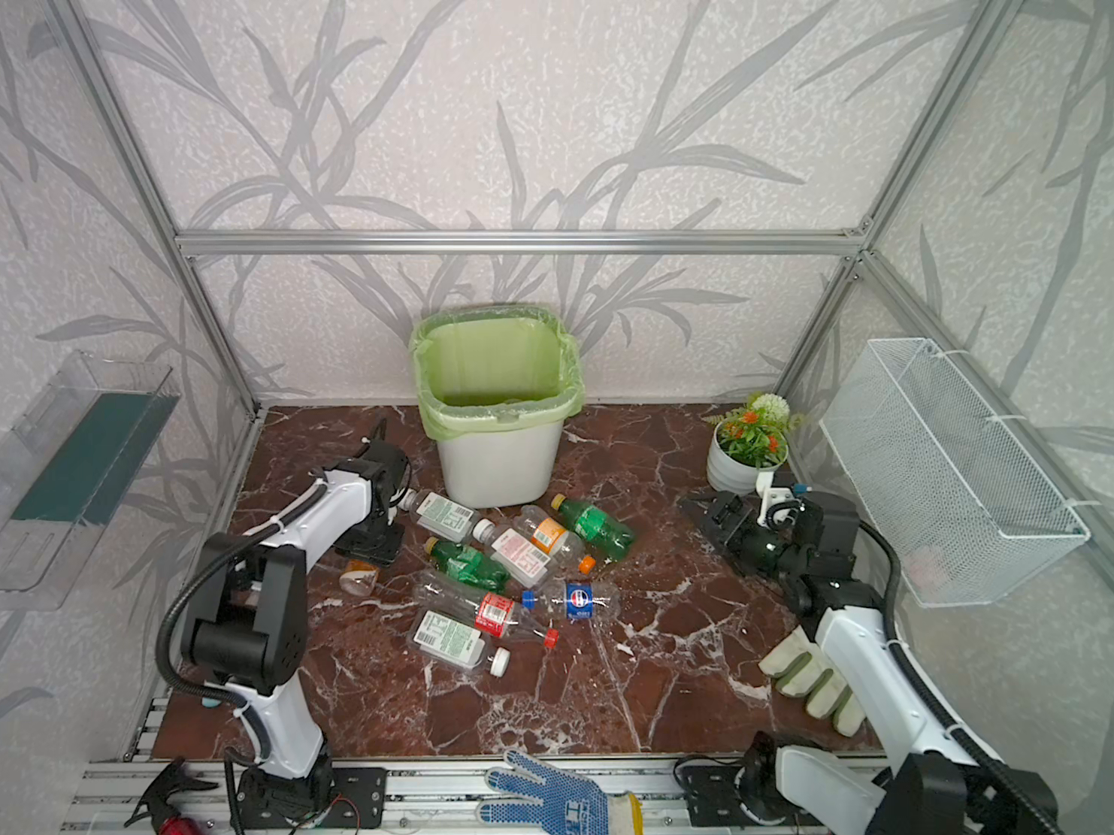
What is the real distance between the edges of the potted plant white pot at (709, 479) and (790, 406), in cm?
19.4
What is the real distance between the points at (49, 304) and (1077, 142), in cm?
127.4
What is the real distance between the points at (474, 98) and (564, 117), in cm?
13.9
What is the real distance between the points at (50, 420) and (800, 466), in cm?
132.2
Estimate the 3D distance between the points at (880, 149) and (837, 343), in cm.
34.2
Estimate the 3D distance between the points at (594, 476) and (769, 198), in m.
0.575
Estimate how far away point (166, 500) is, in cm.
98.0
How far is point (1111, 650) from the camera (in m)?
0.610
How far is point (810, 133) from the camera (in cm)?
86.1
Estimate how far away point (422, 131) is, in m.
0.856
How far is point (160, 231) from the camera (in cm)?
92.5
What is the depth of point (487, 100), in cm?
82.4
